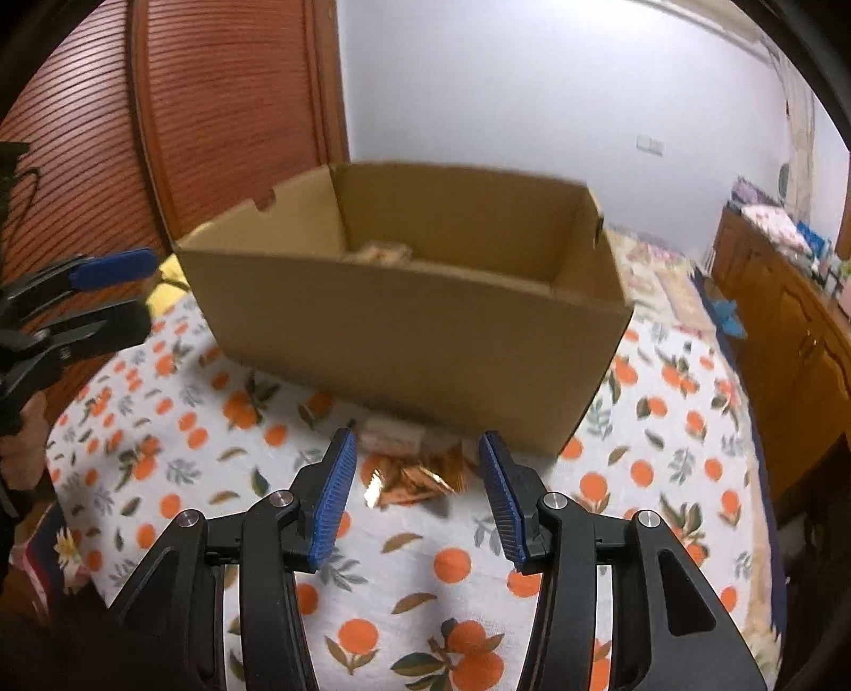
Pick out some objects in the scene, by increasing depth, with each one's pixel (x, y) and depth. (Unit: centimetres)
- cardboard box: [470, 301], 13.6 cm
- yellow cloth: [166, 294], 49.0 cm
- white light switch: [646, 143], 123.8 cm

